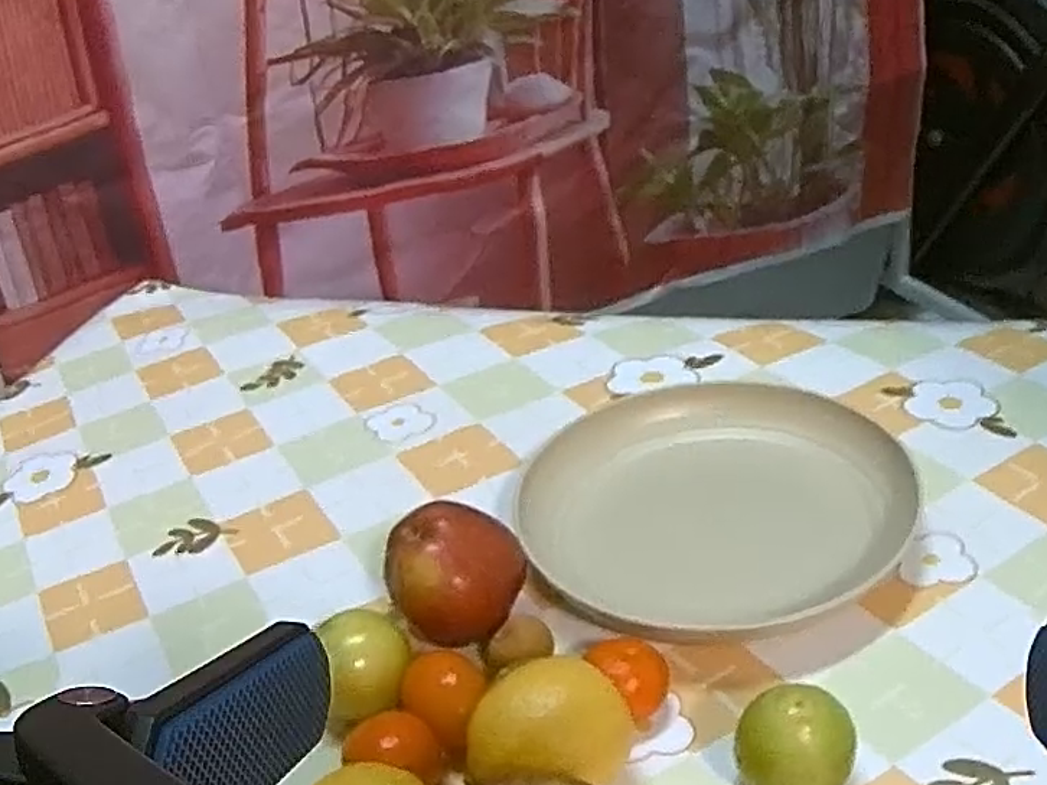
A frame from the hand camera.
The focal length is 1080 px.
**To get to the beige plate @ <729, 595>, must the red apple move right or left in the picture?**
right

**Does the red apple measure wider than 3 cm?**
yes

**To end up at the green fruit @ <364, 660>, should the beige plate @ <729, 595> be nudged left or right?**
left

